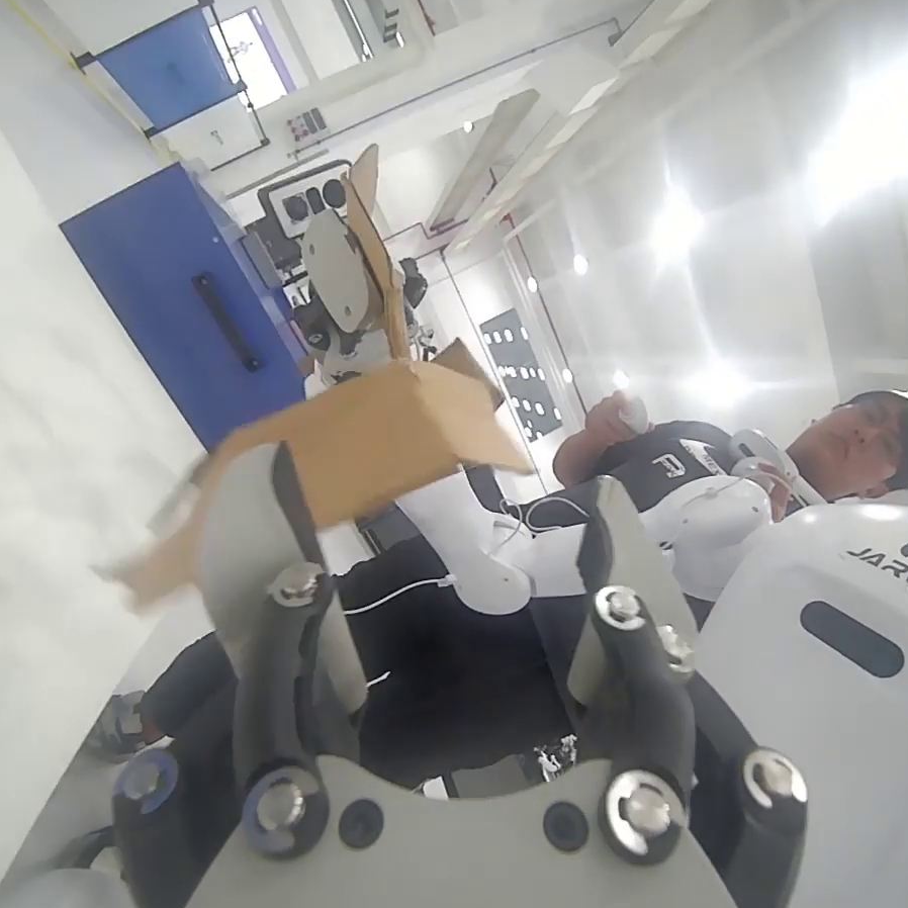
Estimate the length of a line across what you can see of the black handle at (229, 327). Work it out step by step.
Physical span ~ 13.9 cm
Opposite edges: (199, 275), (255, 372)
Apparent span = sqrt((255 - 199)**2 + (372 - 275)**2) = 112 px
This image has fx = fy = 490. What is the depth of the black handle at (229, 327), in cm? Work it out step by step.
Depth = focal length * physical span / apparent span = 490 * 13.9 / 112 = 60.8 cm
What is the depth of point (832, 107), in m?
3.73
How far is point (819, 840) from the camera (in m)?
0.28
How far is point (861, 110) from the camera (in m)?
3.58
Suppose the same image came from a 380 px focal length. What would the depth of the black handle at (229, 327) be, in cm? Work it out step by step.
Depth = focal length * physical span / apparent span = 380 * 13.9 / 112 = 47.2 cm
